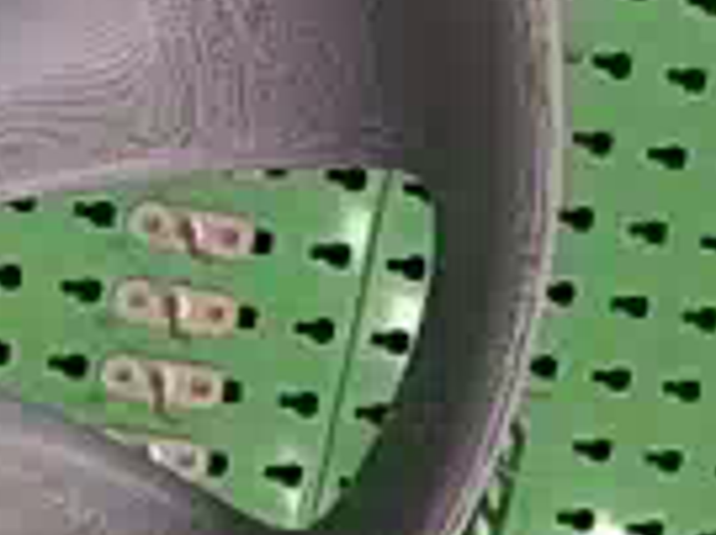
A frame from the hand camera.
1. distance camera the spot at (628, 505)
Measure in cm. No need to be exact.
81
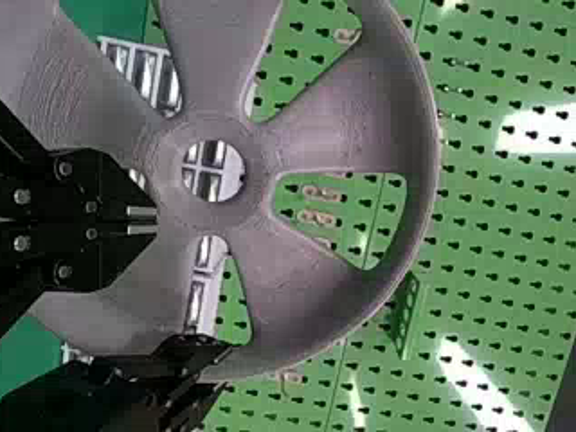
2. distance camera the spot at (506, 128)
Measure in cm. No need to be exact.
76
